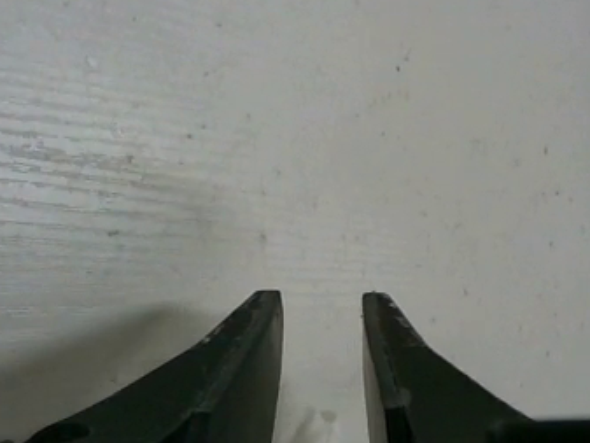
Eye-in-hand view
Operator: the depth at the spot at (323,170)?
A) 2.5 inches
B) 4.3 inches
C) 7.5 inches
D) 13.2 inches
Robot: C
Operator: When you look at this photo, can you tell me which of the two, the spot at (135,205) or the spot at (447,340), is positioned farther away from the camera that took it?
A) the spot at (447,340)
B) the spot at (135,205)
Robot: A
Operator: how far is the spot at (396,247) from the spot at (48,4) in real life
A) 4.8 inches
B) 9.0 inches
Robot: A
